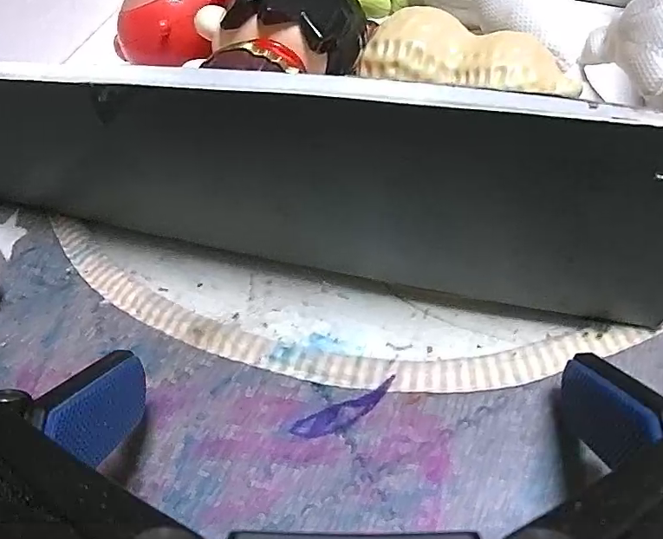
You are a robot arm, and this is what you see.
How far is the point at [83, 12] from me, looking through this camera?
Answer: Roughly 29.8 centimeters from the viewpoint.
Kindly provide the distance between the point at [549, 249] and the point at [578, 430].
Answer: 4.6 centimeters or so.
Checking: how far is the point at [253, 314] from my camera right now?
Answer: Roughly 19.1 centimeters.
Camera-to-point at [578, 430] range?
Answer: Close to 12.8 centimeters.
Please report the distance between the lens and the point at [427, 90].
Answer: Maybe 13.1 centimeters.
